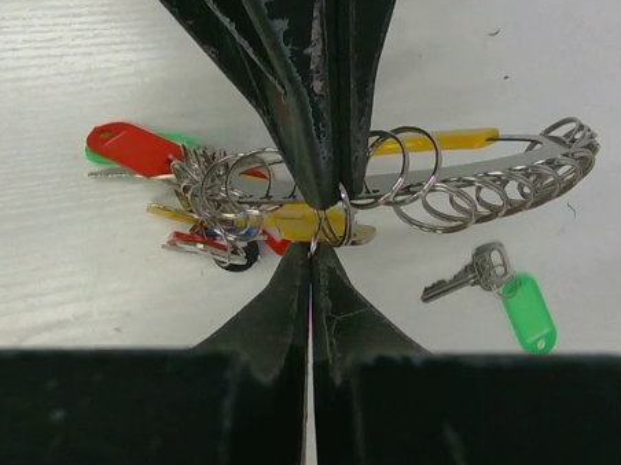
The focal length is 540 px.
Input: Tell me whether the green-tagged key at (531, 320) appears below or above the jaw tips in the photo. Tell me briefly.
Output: In the photo, the green-tagged key at (531, 320) is below the jaw tips.
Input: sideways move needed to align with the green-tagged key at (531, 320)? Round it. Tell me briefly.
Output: From here, 0.12 m right.
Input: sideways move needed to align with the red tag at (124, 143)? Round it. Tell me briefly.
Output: From here, 0.08 m left.
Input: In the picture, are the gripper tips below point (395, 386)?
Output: No.
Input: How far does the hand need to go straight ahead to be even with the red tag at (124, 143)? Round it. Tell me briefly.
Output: 0.08 m or so.
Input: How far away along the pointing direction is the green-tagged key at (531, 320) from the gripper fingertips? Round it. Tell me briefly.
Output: Close to 0.05 m.
